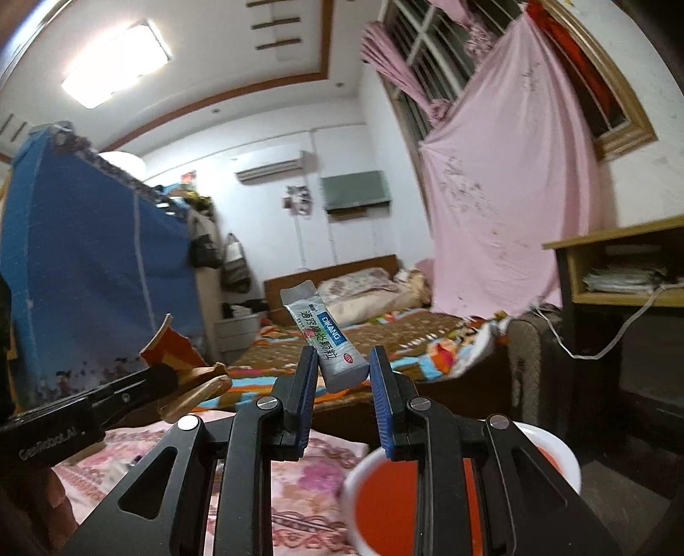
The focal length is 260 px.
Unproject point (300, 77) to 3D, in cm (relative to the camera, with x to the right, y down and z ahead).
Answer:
(-46.2, -247.3, 238.9)

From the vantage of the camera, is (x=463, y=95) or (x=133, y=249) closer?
(x=463, y=95)

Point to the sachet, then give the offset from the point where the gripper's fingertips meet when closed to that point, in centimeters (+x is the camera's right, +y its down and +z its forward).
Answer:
(324, 339), offset (-0.8, -0.9, 0.3)

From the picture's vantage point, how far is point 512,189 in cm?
94.7

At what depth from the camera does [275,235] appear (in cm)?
276.0

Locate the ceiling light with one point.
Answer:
[115,64]

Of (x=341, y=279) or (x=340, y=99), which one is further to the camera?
(x=340, y=99)

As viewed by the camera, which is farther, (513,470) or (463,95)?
(463,95)

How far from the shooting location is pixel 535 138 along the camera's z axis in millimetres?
701

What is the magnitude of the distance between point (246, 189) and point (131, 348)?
2.284 m

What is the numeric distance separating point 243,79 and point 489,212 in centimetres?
297.5

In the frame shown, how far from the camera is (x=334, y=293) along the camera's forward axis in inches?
91.55

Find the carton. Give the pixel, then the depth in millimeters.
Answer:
(187,372), 130 millimeters

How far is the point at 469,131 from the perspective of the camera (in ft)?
3.694

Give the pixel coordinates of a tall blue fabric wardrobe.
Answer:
(98,265)

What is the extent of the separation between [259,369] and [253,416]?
115.5 centimetres

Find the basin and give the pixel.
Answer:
[564,453]

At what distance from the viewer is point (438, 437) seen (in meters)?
0.062

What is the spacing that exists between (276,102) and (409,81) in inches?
78.31

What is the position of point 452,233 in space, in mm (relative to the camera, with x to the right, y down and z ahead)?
(734, -339, 1581)

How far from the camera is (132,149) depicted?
2.457m

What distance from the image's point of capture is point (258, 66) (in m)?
2.098
